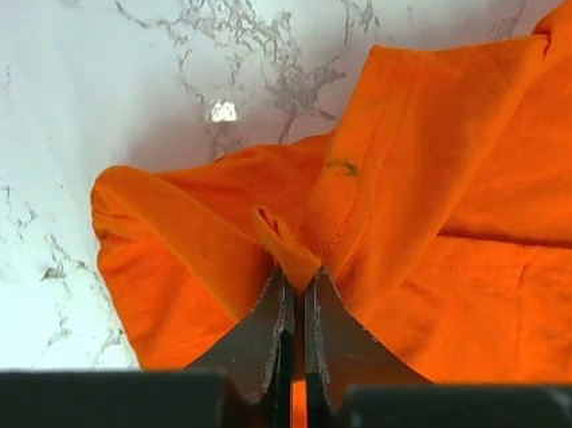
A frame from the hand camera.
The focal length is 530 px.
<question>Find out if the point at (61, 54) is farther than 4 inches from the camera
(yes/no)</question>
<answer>yes</answer>
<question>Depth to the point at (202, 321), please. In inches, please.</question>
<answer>10.2 inches</answer>
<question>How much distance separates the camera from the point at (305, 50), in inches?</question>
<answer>9.1 inches</answer>
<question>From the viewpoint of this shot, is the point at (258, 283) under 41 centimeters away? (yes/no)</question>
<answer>yes</answer>
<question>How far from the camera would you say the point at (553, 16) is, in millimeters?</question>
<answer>201 millimeters</answer>
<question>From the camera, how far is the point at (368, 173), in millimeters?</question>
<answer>192 millimeters</answer>
